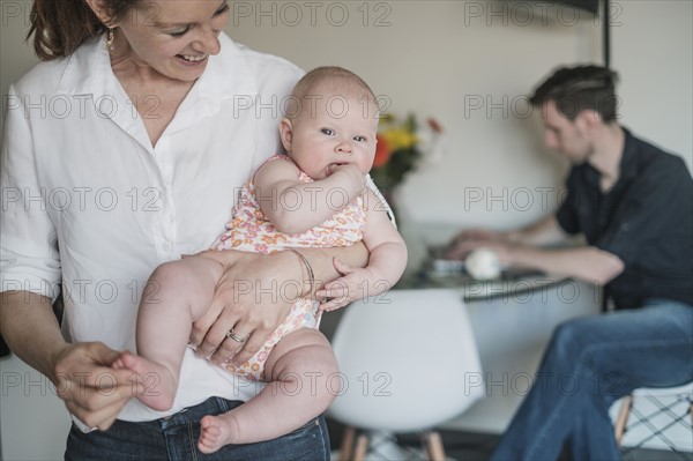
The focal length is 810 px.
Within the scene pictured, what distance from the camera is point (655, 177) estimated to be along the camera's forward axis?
2.77 meters

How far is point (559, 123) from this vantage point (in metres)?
2.97

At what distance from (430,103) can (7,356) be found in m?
1.92

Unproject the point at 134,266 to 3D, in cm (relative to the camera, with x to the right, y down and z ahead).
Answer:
(-31, 5, 120)

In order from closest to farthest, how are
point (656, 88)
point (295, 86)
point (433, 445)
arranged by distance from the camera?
1. point (295, 86)
2. point (433, 445)
3. point (656, 88)

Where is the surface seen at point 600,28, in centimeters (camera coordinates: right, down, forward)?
(101, -81, 324)

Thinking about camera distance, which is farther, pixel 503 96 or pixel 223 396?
pixel 503 96

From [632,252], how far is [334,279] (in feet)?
6.11

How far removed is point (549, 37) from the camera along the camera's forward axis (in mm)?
3283

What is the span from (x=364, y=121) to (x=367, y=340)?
123cm

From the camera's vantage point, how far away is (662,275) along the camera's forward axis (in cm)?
278

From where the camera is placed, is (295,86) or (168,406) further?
(295,86)

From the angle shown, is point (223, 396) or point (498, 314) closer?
point (223, 396)

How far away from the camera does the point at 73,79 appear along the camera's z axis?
124 centimetres

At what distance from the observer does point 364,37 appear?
3.48 metres

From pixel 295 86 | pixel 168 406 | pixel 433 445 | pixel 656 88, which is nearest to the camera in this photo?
pixel 168 406

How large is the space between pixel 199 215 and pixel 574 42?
8.08 feet

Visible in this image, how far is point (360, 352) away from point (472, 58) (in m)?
1.50

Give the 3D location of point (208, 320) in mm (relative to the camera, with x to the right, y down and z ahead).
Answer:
(-198, 129, 1161)

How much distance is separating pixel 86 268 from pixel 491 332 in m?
2.59

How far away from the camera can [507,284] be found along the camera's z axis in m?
2.73

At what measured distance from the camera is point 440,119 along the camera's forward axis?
3.45m

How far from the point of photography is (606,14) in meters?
3.06
